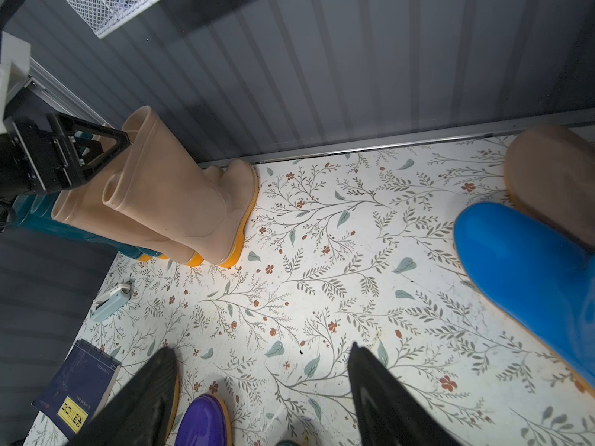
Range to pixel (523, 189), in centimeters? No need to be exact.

35 cm

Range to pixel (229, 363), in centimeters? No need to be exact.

41 cm

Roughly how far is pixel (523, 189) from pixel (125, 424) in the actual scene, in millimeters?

442 mm

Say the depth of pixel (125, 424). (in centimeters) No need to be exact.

6 cm

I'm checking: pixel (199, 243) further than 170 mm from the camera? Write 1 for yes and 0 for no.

1

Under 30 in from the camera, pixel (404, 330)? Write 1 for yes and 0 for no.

1

